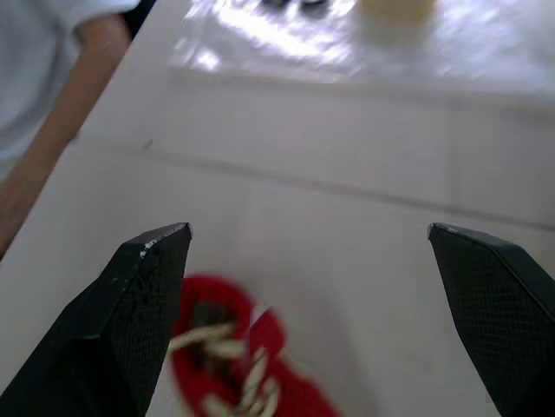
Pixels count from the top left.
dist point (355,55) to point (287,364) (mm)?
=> approximately 271 mm
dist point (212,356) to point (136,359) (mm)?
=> approximately 113 mm
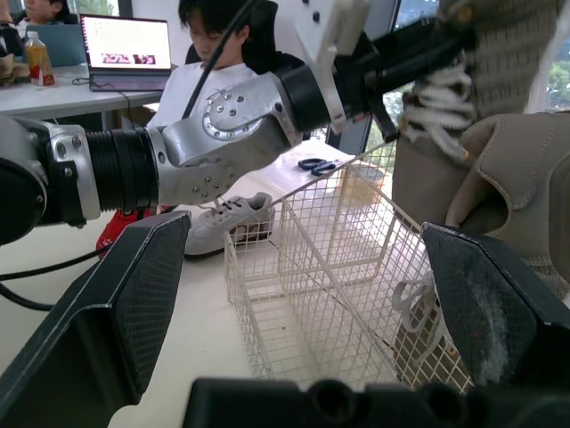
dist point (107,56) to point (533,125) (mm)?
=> approximately 1225 mm
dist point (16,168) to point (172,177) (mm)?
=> approximately 89 mm
